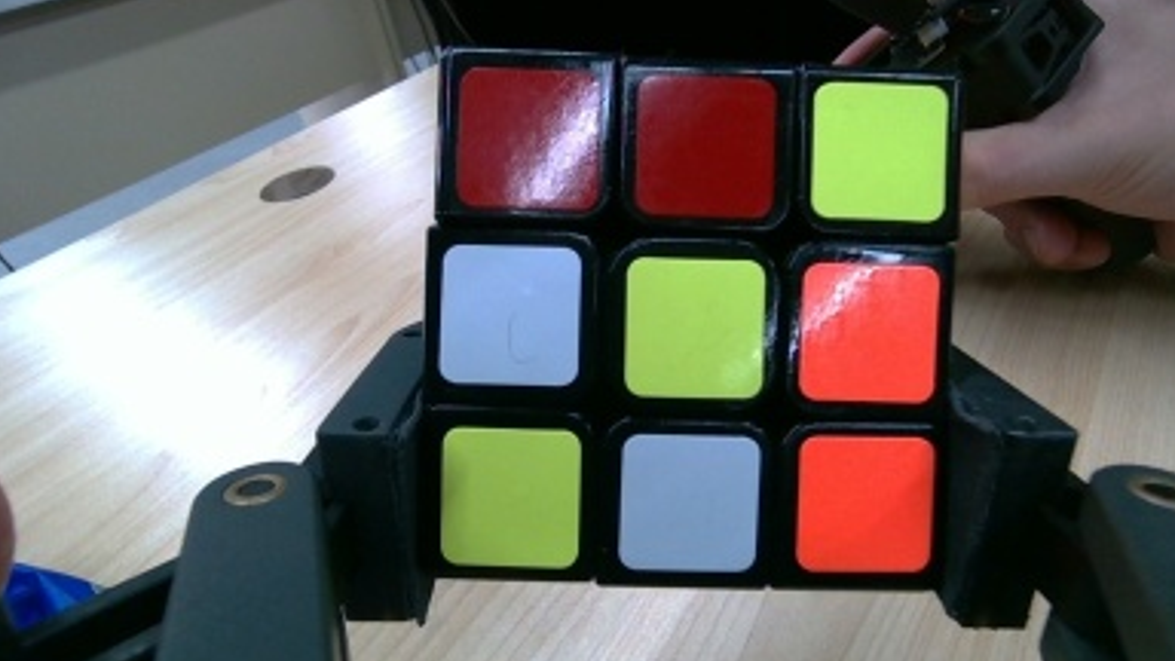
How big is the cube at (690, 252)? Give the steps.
Real size ≈ 6.2 cm
Endpoints: (675, 587), (699, 61)
Apparent size = sqrt((699 - 675)^2 + (587 - 61)^2) = 527 px
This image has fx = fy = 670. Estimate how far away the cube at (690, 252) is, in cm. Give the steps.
Depth = focal length * real size / apparent size = 670 * 6.2 / 527 = 7.9 cm
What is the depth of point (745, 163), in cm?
7.8
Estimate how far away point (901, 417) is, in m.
0.080
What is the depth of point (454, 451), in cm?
7.9
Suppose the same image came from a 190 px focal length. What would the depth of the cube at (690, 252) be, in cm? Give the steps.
Depth = focal length * real size / apparent size = 190 * 6.2 / 527 = 2.2 cm
